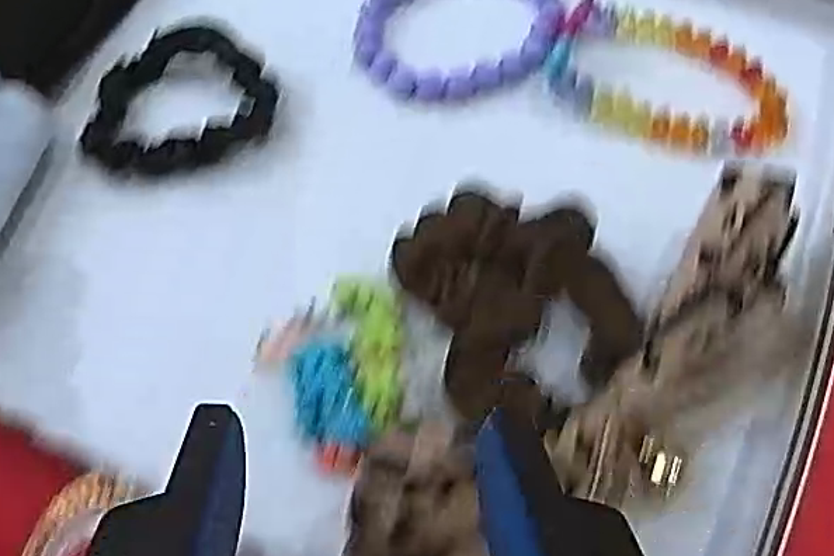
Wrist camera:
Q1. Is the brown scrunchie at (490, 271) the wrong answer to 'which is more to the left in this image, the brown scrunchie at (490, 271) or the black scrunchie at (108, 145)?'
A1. yes

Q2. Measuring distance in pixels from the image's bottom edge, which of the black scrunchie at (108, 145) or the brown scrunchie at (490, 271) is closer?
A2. the brown scrunchie

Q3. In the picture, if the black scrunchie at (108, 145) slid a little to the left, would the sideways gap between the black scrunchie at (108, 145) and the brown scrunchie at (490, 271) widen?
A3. yes

